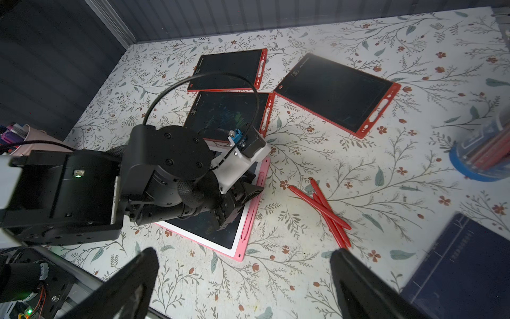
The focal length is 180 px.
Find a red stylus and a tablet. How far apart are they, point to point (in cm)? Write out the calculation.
Red stylus: at (303, 196), depth ≈ 31.8 cm
Tablet: at (346, 95), depth ≈ 38.4 cm
Difference in the image plane ≈ 21.9 cm
Depth difference = 38.4 - 31.8 = 6.6 cm
Total distance = √(difference in the image plane² + depth difference²) = √(21.9² + 6.6²) = 22.9 cm
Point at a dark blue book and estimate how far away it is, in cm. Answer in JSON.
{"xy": [459, 282], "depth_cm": 22.2}
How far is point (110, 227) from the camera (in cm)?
17.4
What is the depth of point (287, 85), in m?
0.43
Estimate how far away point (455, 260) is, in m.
0.23
